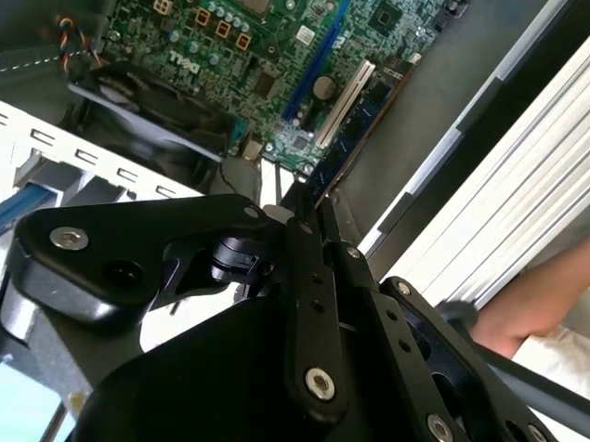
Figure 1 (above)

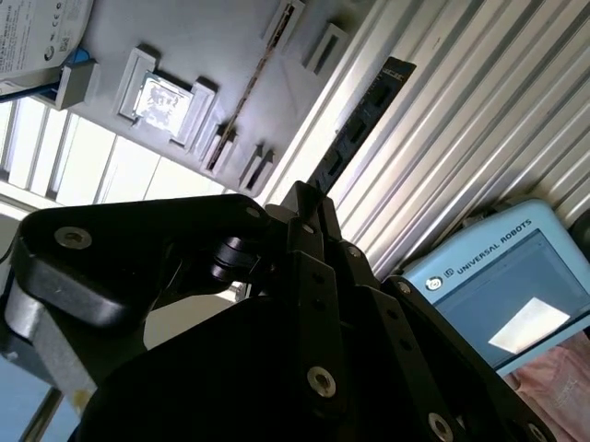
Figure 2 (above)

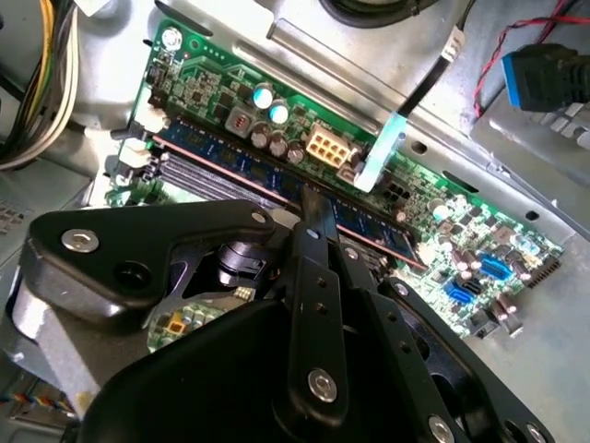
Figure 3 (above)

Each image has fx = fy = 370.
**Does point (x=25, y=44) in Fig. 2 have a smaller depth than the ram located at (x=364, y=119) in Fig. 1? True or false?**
False

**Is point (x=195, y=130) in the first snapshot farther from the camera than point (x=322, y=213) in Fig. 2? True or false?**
True

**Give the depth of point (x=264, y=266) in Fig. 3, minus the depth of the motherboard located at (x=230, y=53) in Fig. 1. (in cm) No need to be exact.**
-20

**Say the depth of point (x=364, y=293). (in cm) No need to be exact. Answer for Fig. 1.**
10

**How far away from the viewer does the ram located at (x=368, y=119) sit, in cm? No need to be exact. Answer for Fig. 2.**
14

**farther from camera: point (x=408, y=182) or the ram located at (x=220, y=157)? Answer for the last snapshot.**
point (x=408, y=182)

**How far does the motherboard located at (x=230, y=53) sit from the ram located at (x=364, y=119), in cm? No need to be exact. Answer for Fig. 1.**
22

